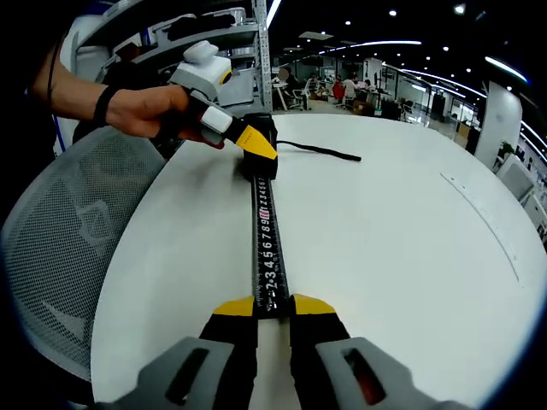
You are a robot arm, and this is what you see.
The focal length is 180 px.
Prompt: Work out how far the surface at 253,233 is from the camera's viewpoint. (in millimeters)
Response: Its depth is about 174 millimeters.

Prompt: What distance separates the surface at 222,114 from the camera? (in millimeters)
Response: Roughly 191 millimeters from the viewpoint.

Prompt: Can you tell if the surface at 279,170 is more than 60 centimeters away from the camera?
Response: No

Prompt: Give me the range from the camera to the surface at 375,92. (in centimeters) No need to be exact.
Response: 345 centimeters from the camera.

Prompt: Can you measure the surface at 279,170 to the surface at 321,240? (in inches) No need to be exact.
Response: The distance is about 6 inches.

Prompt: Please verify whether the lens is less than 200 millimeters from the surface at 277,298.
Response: Yes

